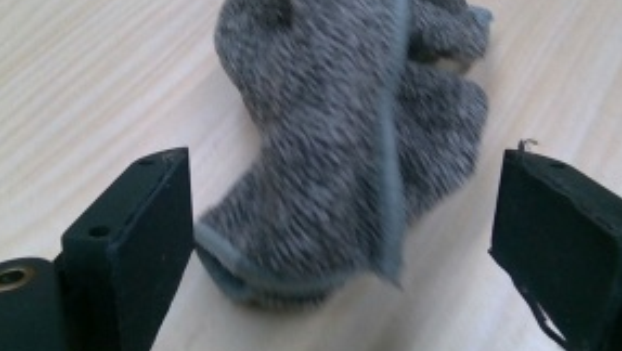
Tell me the distance from the camera to the point at x=159, y=215. Report lengths in m. No need to be exact. Answer: 0.08
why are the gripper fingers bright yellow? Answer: they aren't yellow, the gripper fingers are very dark, close to black.
If I'm looking through this camera, how far away is the point at x=590, y=189 in m? No need to be exact. Answer: 0.08
What's the range from the camera to the point at x=176, y=170 in m? No need to be exact. Answer: 0.09
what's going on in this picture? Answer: a crumpled, fuzzy grey cloth is lying on a pale wood-look surface. the two dark gripper fingers are on either side of the view, open around it. the picture is a bit blurry.
How far is the cloth at pixel x=354, y=102 from where the picture was taken in m? No need to be exact. Answer: 0.11
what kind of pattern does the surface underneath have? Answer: light wood grain streaks
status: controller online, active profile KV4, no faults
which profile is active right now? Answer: the active profile is KV4.
